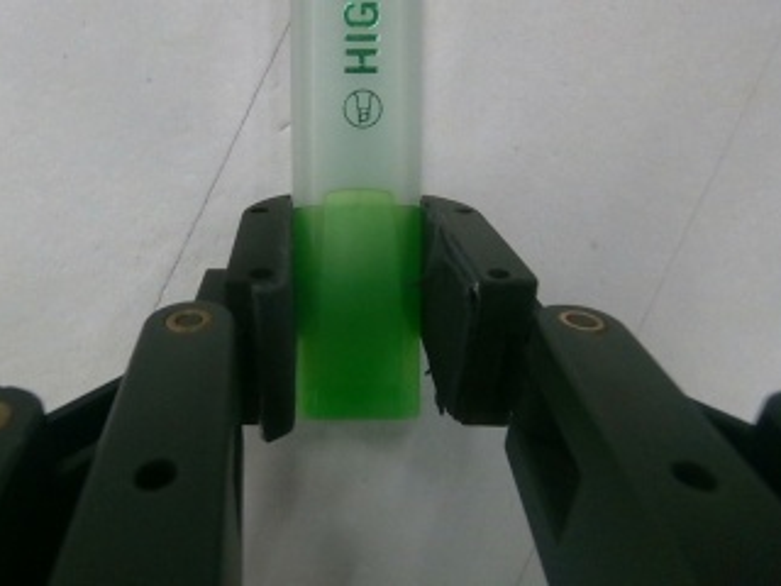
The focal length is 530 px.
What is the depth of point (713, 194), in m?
0.107
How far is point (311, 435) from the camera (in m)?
0.110
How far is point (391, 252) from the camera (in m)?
0.094
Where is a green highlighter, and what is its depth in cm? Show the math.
Pixel: (352, 37)
Opposite edges: (296, 209), (418, 209)
Size in the image = 418 − 296 = 122 px
True size ≈ 2.2 cm
Distance from the camera = focal length × true size ÷ size in the image = 530 × 2.2 ÷ 122 = 9.6 cm
